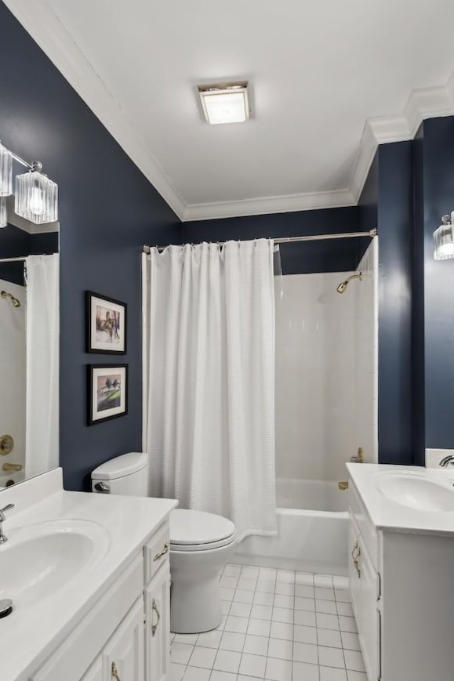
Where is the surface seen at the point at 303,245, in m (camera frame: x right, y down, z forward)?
(0.63, -0.77, 3.13)

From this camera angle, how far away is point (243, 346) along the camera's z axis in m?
2.39

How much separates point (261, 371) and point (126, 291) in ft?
3.08

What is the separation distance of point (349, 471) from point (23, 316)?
1.60m

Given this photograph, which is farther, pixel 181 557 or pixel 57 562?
pixel 181 557

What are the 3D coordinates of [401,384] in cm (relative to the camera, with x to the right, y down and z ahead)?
(96, 24, 209)

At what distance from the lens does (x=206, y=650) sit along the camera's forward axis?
65.4 inches

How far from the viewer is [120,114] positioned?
78.9 inches

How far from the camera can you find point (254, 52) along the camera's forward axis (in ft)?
5.40

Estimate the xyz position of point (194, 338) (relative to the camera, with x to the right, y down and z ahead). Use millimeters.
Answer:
(-205, -8, 2437)

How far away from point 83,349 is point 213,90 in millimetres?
1368

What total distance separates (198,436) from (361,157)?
2025mm

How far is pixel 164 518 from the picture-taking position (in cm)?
130

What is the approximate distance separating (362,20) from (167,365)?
1.90m

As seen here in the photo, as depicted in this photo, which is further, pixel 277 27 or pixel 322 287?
pixel 322 287

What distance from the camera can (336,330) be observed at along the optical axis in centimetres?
307

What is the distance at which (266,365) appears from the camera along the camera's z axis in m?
2.32

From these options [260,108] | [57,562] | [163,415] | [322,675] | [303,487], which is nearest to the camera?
[57,562]

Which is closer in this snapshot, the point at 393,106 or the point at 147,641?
the point at 147,641

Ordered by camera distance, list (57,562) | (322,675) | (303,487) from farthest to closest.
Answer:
(303,487), (322,675), (57,562)

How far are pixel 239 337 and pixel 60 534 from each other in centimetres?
149

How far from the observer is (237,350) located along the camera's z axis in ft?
7.70

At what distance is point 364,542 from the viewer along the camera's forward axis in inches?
60.3
